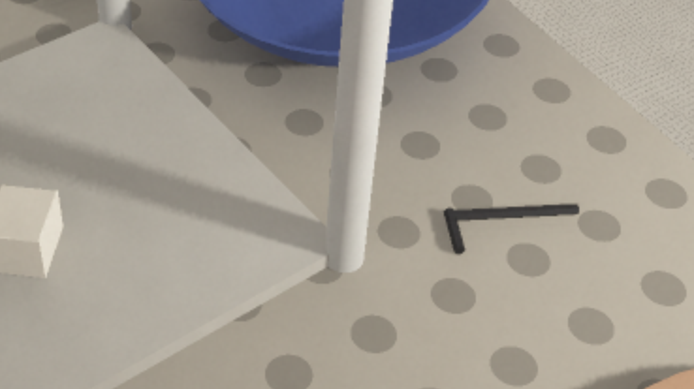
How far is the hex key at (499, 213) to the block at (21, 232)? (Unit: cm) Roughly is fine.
Roughly 22 centimetres.
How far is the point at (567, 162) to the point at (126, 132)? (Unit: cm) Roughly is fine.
Roughly 22 centimetres.
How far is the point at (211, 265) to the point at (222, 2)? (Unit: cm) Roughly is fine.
Roughly 18 centimetres.
